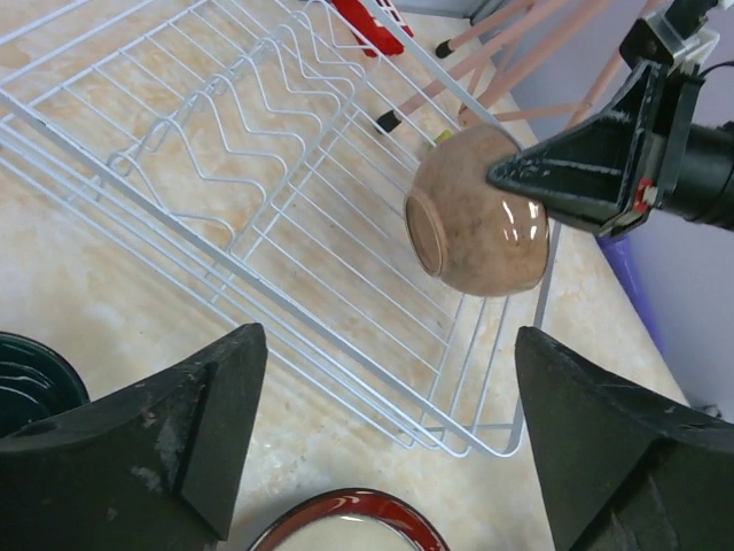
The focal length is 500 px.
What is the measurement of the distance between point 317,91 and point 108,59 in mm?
203

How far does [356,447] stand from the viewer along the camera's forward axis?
0.391m

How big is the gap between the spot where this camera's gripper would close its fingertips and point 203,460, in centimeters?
6.3

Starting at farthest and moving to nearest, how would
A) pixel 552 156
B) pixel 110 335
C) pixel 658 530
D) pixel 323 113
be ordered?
pixel 323 113 > pixel 110 335 > pixel 552 156 > pixel 658 530

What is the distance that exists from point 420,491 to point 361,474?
57 millimetres

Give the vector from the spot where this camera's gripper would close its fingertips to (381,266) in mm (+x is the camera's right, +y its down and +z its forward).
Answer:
(8, -28, 330)

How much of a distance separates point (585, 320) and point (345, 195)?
1.194ft

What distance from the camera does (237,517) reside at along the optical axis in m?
0.327

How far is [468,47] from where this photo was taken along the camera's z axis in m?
0.748

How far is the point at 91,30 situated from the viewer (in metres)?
0.406

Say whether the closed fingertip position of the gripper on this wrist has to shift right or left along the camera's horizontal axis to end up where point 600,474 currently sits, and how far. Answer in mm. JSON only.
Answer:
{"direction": "right", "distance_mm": 36}

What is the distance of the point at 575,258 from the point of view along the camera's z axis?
679 millimetres

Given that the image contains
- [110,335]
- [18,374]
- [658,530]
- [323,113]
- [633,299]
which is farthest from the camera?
[633,299]

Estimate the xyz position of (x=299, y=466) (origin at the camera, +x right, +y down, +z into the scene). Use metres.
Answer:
(-0.049, 0.139, 0.362)

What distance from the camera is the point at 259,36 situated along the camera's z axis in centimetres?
51.0

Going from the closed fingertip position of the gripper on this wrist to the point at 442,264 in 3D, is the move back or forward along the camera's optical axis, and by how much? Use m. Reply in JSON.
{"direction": "forward", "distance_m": 0.195}

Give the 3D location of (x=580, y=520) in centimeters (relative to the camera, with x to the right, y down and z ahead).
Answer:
(4.3, 4.9, 9.6)

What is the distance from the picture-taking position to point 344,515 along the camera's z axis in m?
0.337

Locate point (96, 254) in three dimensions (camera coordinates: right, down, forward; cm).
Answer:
(-18.5, -1.5, 34.5)

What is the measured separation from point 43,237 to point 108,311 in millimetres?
64

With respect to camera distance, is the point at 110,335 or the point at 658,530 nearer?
the point at 658,530

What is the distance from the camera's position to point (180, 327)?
355 mm

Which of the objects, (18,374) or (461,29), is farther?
(461,29)

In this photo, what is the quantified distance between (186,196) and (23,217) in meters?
0.109

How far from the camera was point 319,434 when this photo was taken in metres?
0.380

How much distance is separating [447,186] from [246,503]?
25.1 cm

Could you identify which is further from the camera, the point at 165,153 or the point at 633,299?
the point at 633,299
